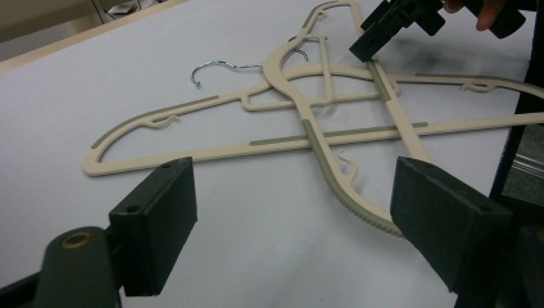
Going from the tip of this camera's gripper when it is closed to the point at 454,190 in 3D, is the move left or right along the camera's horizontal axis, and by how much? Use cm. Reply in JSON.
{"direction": "right", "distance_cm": 3.9}

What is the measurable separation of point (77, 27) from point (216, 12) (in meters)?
1.723

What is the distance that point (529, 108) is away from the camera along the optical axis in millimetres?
266

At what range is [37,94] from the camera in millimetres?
293

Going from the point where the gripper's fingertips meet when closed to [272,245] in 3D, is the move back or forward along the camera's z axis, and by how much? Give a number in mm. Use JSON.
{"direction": "forward", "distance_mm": 58}

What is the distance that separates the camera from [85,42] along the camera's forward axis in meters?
0.379

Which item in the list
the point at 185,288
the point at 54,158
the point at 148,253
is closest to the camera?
the point at 148,253

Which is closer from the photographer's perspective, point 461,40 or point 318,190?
point 318,190

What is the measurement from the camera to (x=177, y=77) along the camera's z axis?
31.1 centimetres

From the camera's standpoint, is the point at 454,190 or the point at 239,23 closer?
the point at 454,190

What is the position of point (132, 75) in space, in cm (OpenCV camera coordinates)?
(-15.9, -9.0, 31.7)

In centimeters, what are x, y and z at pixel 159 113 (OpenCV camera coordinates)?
(-10.6, -3.8, 26.3)

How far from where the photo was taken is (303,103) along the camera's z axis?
0.264m

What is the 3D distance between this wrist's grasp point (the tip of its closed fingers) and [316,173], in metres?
0.101

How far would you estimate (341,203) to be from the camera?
0.627ft

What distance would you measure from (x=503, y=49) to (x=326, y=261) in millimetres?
366

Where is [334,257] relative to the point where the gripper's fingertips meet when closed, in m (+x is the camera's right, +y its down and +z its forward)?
(0.027, 0.055, 0.052)

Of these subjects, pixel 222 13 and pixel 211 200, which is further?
pixel 222 13

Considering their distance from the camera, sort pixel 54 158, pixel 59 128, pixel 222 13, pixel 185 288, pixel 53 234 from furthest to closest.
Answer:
pixel 222 13
pixel 59 128
pixel 54 158
pixel 53 234
pixel 185 288

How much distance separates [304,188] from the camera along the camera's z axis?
201 millimetres

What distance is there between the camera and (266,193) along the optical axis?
0.199 m

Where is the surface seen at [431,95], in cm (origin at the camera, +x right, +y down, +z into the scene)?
(16.2, -5.8, 27.7)

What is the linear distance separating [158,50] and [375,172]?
1.010ft

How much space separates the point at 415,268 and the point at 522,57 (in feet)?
1.076

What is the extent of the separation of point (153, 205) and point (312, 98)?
0.757 ft

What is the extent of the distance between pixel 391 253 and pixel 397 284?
0.059 ft

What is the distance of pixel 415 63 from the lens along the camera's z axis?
32.2 cm
